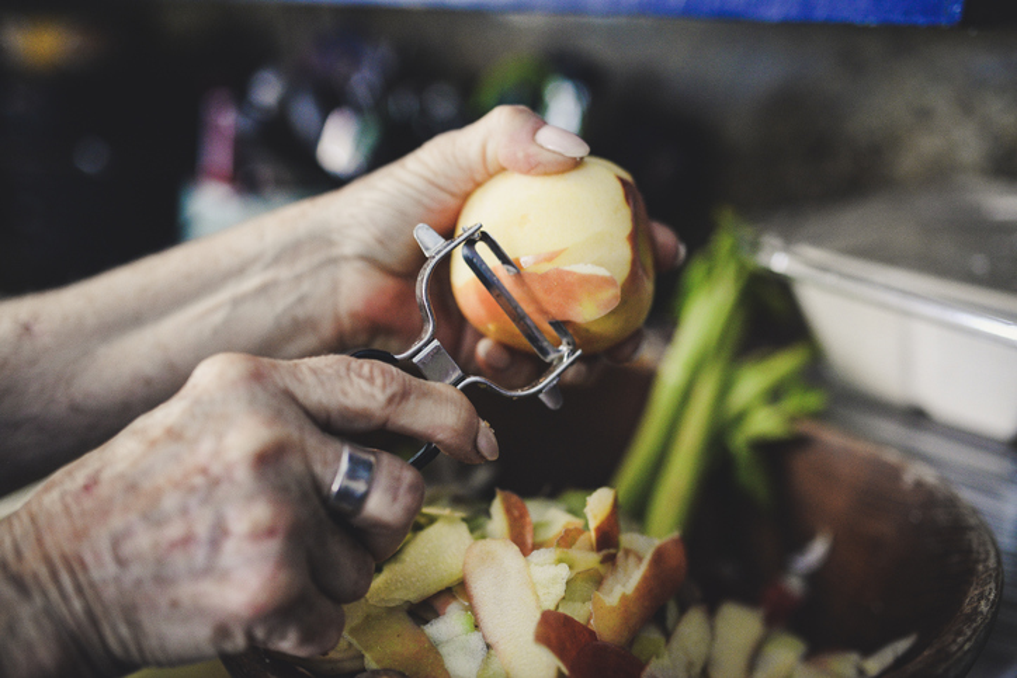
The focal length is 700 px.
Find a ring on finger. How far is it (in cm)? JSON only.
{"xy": [351, 482], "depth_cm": 20.3}
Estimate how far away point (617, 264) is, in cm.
26.6
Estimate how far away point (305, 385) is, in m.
0.21
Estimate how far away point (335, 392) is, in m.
0.21
